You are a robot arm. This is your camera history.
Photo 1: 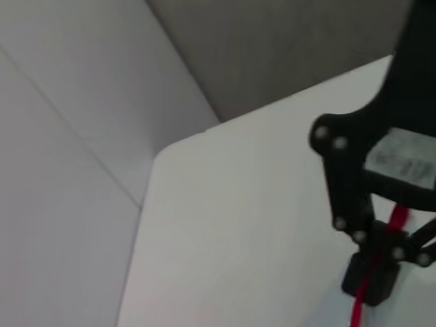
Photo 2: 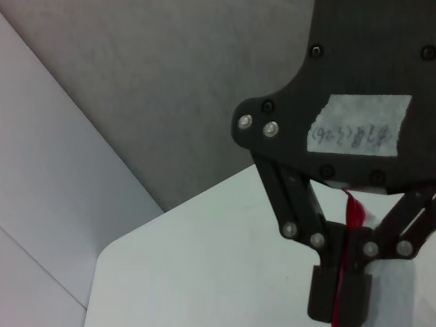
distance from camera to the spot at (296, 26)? 924mm
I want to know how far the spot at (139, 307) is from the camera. 635mm
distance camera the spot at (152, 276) 668mm
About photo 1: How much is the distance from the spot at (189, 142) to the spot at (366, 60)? 400mm
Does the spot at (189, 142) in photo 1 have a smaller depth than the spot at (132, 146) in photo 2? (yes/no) yes
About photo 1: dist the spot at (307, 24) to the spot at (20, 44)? 520mm
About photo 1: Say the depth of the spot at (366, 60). 992mm
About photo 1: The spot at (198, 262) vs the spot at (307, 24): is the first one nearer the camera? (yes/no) yes
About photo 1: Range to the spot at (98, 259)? 605mm
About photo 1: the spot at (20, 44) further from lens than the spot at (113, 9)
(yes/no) no
